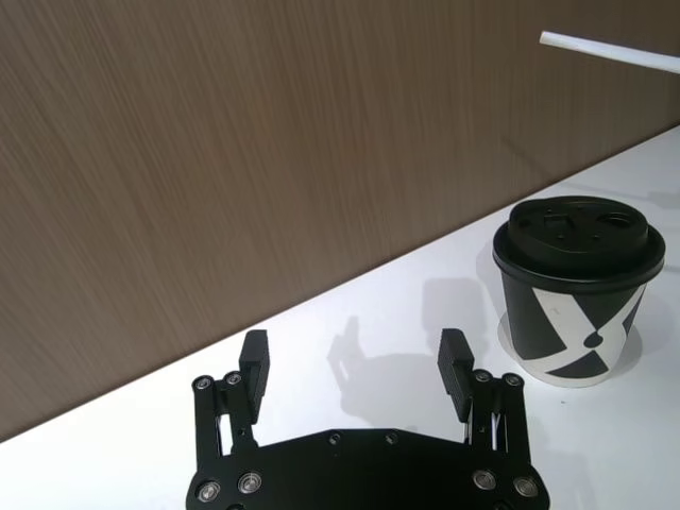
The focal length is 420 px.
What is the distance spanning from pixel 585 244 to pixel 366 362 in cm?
17.5

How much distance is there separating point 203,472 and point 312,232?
29.2 centimetres

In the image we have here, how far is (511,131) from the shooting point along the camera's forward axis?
0.466m

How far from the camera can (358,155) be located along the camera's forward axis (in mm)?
390

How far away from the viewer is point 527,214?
0.830 ft

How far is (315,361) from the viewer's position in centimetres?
33.5

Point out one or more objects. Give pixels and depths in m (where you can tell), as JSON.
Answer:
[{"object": "straw", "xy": [606, 51]}, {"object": "cup", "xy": [576, 292], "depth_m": 0.217}]

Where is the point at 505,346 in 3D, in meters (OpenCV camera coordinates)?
(0.124, 0.067, 0.310)

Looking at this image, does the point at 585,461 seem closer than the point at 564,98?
Yes

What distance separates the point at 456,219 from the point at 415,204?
0.213 ft

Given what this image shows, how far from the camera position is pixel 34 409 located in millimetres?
339

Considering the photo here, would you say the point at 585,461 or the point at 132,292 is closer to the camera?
the point at 585,461

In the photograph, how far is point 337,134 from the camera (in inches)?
14.64

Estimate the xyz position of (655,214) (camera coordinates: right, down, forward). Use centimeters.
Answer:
(31.9, -4.3, 41.7)

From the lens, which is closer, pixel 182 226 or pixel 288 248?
pixel 182 226

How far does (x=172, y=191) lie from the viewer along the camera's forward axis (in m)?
0.326

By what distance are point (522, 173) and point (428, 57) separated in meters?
0.198

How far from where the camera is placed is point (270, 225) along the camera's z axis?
37.6 centimetres
